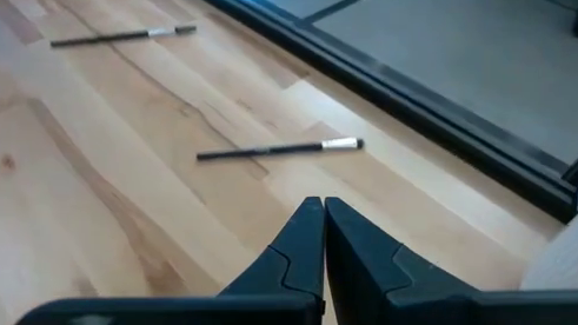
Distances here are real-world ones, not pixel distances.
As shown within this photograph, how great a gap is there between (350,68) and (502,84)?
1.69 meters

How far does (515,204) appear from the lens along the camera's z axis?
0.951ft

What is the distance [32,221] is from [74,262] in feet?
0.17

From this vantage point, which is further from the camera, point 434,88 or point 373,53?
point 373,53

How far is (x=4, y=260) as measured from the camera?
255mm

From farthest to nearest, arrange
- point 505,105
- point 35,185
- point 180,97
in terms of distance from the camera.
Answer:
point 505,105, point 180,97, point 35,185

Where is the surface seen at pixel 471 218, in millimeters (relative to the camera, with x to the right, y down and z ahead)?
(135, 41, 282)

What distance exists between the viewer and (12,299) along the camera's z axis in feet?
0.78

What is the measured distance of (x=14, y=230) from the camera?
26.9 centimetres

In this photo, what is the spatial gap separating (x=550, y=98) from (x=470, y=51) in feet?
1.46

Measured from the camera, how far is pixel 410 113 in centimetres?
34.2

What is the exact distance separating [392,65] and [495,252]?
66.96 inches

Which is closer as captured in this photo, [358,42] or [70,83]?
[70,83]

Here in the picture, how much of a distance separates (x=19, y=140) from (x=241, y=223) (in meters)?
0.21

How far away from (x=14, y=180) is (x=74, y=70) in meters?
0.14

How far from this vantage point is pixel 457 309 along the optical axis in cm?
4.1

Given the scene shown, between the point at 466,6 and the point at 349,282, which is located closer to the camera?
the point at 349,282

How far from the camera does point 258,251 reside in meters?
0.26

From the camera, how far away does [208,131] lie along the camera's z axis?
1.106 ft

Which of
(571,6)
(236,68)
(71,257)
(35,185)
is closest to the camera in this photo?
(71,257)

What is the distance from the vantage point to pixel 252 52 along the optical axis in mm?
416

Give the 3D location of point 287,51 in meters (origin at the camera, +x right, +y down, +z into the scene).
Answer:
(-0.001, -0.122, 0.418)

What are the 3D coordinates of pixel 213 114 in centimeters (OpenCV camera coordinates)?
(-6.9, -4.4, 35.1)
